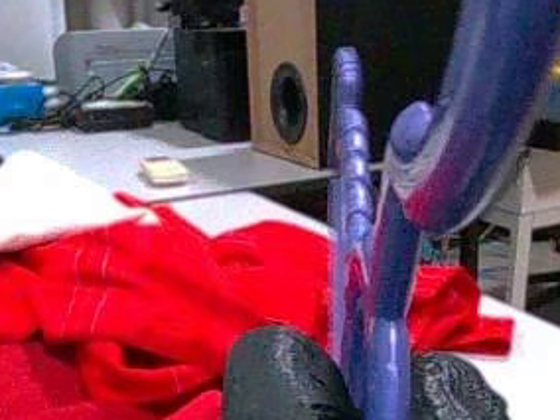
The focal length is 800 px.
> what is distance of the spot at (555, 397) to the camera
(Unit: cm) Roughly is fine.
I'd estimate 44 centimetres.
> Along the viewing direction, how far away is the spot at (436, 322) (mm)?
About 512 millimetres.
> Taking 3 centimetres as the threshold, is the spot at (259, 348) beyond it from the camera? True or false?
true
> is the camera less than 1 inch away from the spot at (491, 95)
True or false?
false
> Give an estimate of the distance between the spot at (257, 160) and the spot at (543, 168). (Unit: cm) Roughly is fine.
That's roughly 43 centimetres.
